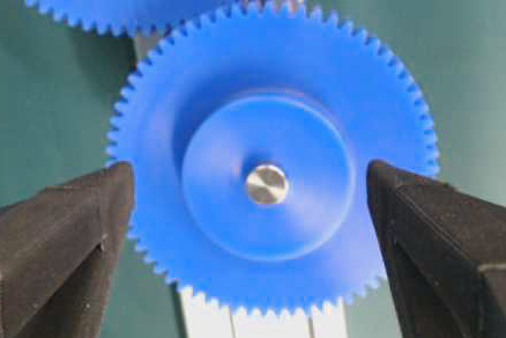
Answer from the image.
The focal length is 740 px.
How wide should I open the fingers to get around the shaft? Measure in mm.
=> The shaft: about 12 mm.
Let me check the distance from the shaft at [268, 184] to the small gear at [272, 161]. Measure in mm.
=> I get 7 mm.
